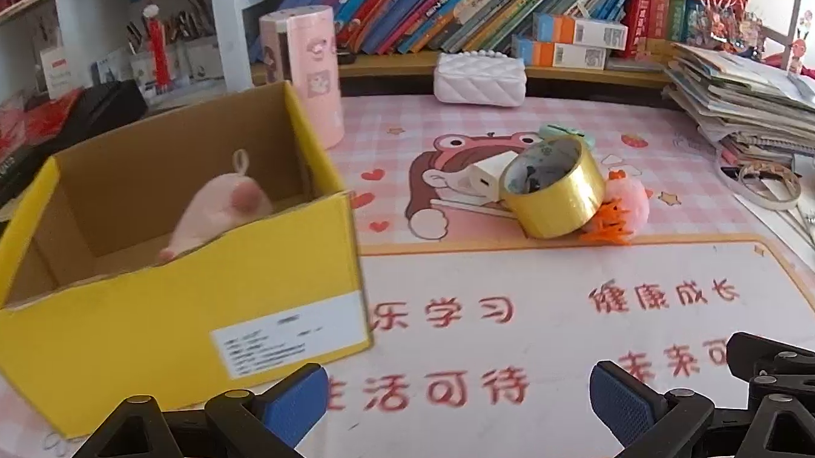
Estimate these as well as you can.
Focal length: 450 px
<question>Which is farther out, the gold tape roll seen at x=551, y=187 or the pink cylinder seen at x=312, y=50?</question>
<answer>the pink cylinder</answer>
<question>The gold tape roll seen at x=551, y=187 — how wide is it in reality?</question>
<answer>approx. 8 centimeters</answer>
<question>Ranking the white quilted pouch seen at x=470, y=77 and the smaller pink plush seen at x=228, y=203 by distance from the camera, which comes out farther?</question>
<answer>the white quilted pouch</answer>
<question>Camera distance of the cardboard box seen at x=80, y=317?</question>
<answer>approx. 16 centimeters</answer>
